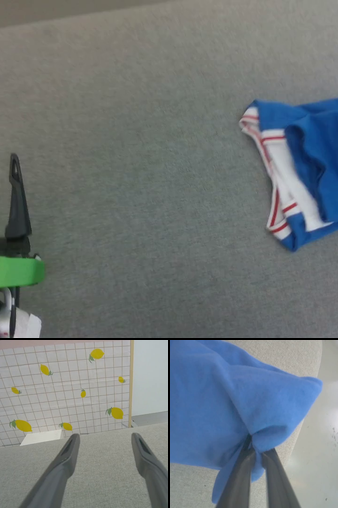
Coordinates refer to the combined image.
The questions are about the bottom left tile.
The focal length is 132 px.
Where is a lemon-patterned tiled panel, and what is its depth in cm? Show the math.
Pixel: (36, 389)
Opposite edges: (24, 347), (35, 432)
Span in pixels = √((35 − 24)² + (432 − 347)²) = 86 px
True span ≈ 47.9 cm
Distance from the camera = focal length × true span / span in pixels = 132 × 47.9 / 86 = 73.5 cm
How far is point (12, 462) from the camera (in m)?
0.281
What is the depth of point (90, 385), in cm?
77.3
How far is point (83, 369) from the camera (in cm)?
72.5
